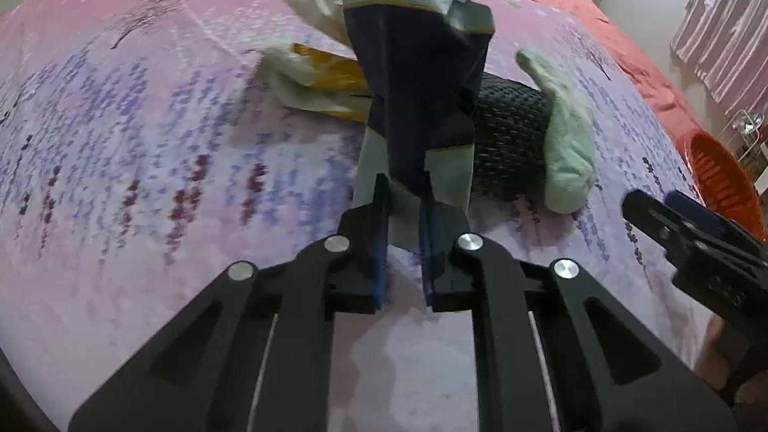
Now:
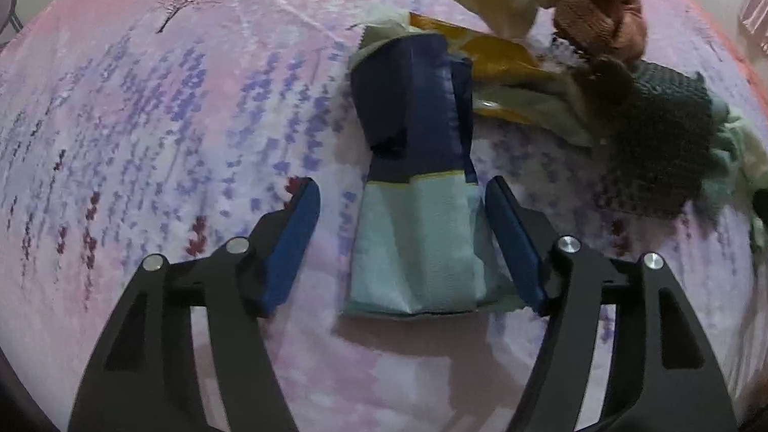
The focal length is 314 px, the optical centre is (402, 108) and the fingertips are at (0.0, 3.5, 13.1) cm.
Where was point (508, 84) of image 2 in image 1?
[356, 94]
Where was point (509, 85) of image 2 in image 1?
[356, 95]
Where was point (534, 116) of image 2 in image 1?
[366, 116]
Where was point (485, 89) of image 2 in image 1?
[338, 97]
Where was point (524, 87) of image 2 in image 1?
[367, 96]
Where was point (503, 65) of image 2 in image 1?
[351, 80]
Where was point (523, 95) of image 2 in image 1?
[366, 102]
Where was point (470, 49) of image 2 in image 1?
[334, 69]
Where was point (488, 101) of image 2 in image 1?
[340, 106]
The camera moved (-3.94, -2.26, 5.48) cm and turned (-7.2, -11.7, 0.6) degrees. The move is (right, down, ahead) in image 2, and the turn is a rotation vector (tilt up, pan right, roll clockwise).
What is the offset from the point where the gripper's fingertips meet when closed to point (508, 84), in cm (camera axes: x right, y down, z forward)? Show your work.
In image 1: (356, 94)
Lens distortion: small
Without the rotation = (356, 94) rotated by (7.2, 11.7, -0.6) degrees = (420, 54)
Disparity in x = 420 - 508 = -88 px
Pixels from centre = 420 - 402 = 18 px
Depth = (focal length * move right - pixels from centre * move ahead) / disparity = (314 * (-3.94) - 18 * 5.48) / (-88) = (-1237.16 - 98.64) / (-88) = -1335.8 / (-88) = 15.2 cm
Right of the camera: about 5.3 cm
Down from the camera: about -1.2 cm
Offset = (right, down, depth) - fingertips = (5.3, -1.2, 15.2) - (0.0, 3.5, 13.1) = (5.3, -4.7, 2.1) cm
Would closing now pinch that exact spot? no
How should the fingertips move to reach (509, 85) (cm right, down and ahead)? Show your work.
In image 1: (356, 95)
Lens distortion: small
Without the rotation = (356, 95) rotated by (7.2, 11.7, -0.6) degrees = (420, 55)
Disparity in x = 420 - 509 = -89 px
Pixels from centre = 420 - 402 = 18 px
Depth = (focal length * move right - pixels from centre * move ahead) / disparity = (314 * (-3.94) - 18 * 5.48) / (-89) = (-1237.16 - 98.64) / (-89) = -1335.8 / (-89) = 15.0 cm
Right of the camera: about 5.4 cm
Down from the camera: about -1.2 cm
Offset = (right, down, depth) - fingertips = (5.4, -1.2, 15.0) - (0.0, 3.5, 13.1) = (5.4, -4.7, 1.9) cm
Would closing now pinch that exact spot? no
